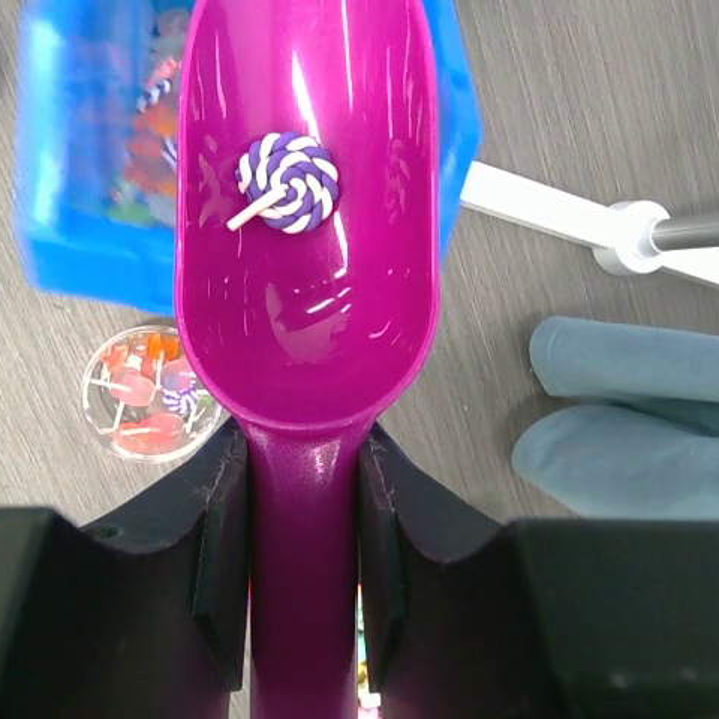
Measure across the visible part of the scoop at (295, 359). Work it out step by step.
Actual span ≈ 4.8 cm
Edges: (189, 359), (423, 359)
Apparent span = 423 - 189 = 234 px
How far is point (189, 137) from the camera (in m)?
0.127
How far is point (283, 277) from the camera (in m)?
0.141
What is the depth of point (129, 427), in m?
0.405
